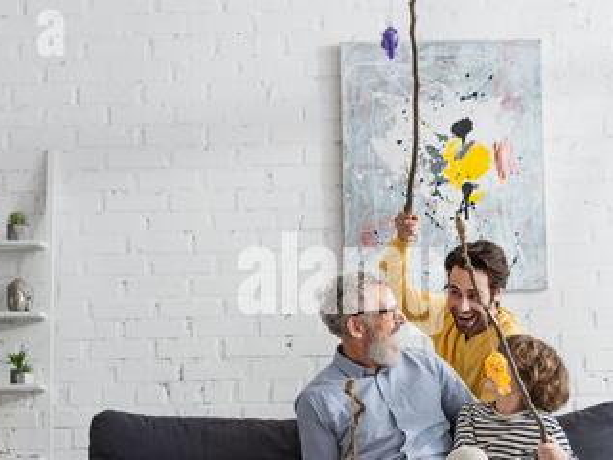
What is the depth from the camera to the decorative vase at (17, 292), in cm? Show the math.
Opposite edges: (18, 277), (18, 312)
Physical size across the line of sight: about 12.5 cm
Apparent size = 312 - 277 = 35 px
Focal length: about 1240 px
Depth = focal length * physical size / apparent size = 1240 * 12.5 / 35 = 442.9 cm
